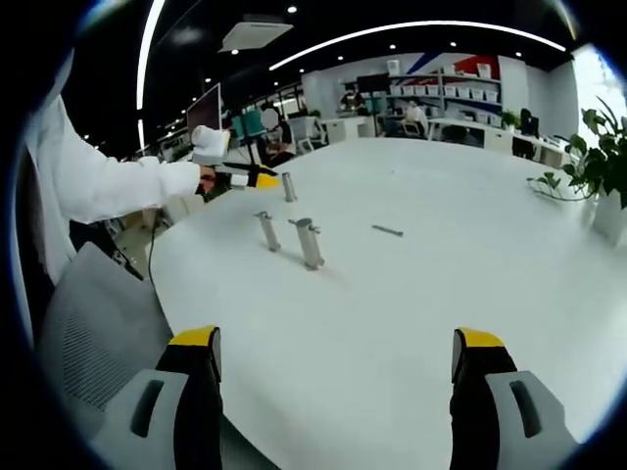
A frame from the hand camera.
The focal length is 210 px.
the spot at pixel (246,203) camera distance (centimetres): 51.1
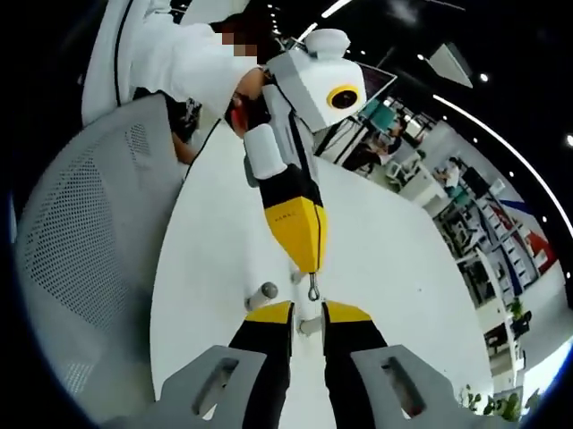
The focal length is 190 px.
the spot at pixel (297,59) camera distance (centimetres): 10.4
